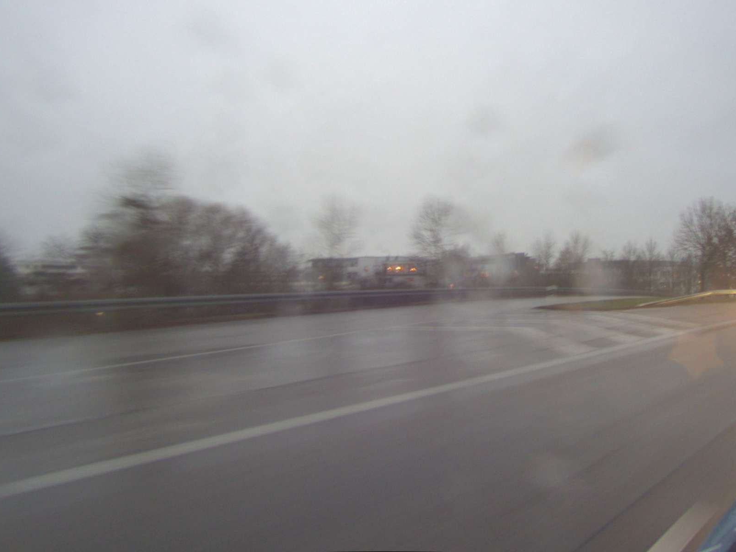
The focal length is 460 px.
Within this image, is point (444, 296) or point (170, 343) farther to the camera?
point (444, 296)

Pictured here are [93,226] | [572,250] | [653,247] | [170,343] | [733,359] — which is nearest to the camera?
[733,359]

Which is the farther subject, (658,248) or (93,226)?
(658,248)

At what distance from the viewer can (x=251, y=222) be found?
136ft

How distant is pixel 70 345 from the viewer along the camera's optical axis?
9.78 m

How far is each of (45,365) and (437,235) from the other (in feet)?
84.7

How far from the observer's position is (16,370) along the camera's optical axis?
7.21 metres

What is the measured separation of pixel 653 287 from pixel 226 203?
6553 cm

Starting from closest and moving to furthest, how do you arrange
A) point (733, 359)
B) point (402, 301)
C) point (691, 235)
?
1. point (733, 359)
2. point (402, 301)
3. point (691, 235)

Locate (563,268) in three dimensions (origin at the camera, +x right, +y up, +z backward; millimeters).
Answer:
(23555, 901, -54139)

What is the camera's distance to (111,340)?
1045 cm

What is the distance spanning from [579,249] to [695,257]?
17403 mm

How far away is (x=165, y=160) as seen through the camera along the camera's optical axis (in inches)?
641

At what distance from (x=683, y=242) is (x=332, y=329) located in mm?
36907

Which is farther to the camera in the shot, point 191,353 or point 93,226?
point 93,226

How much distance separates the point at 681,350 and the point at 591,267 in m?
51.3

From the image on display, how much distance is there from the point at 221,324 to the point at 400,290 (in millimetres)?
11617

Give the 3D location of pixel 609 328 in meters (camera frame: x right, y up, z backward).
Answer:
(6.70, -1.40, -12.41)

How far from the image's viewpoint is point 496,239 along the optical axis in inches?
1556

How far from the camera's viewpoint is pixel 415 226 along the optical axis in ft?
106

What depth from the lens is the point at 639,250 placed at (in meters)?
67.2

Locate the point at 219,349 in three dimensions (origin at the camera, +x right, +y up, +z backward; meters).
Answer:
(-2.97, -1.40, -9.27)

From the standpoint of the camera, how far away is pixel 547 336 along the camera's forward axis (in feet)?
35.7
